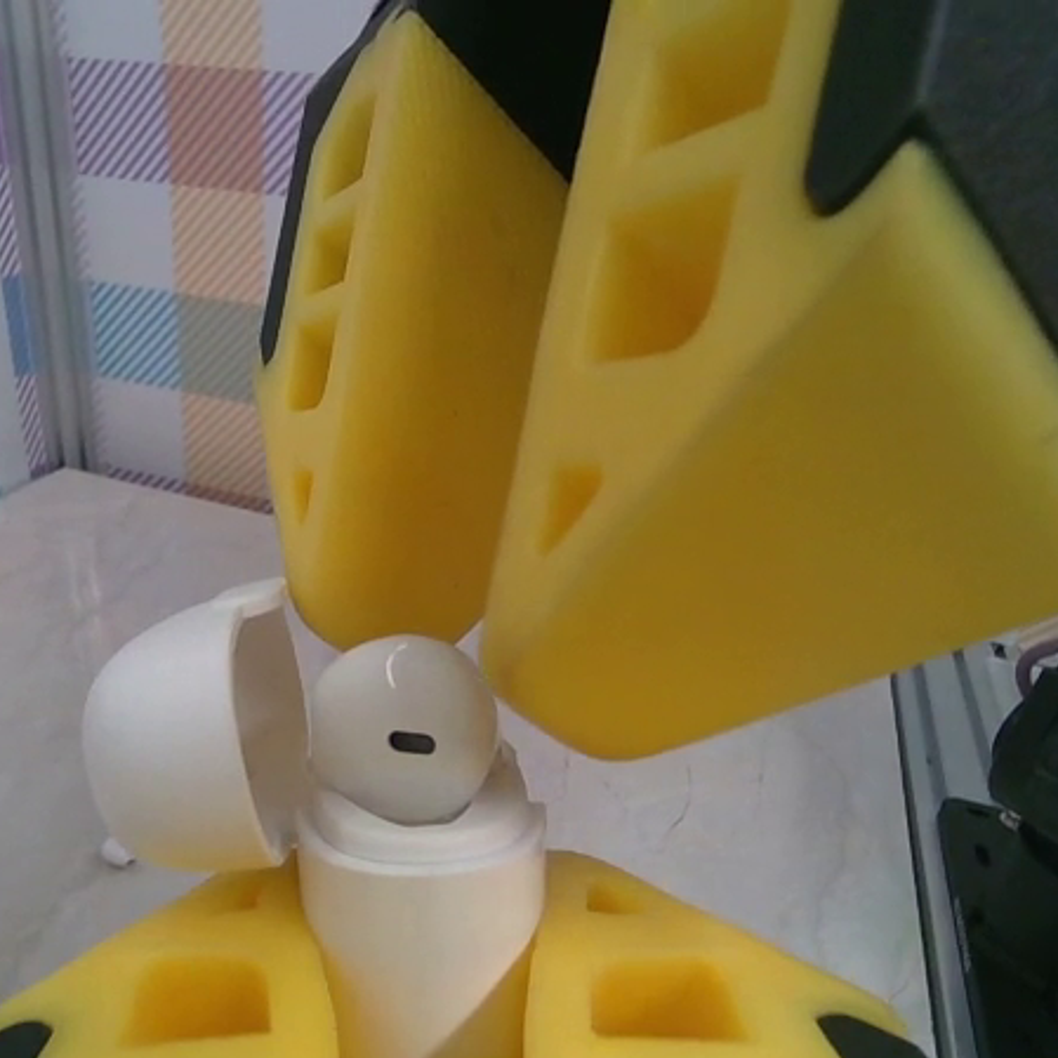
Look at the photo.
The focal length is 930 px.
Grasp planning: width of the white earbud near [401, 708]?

about 0.6 in

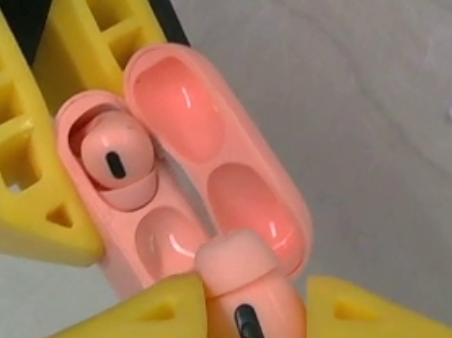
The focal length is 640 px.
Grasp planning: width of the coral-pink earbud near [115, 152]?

about 0.6 in

